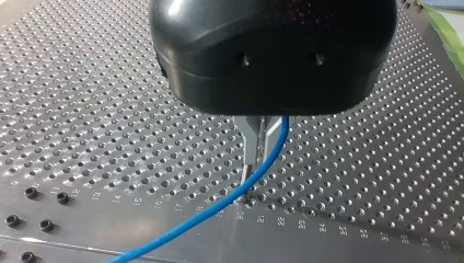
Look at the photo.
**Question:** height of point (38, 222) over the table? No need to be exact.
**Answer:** It's 0 cm up.

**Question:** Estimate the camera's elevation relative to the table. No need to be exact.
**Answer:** The camera is at 27 cm.

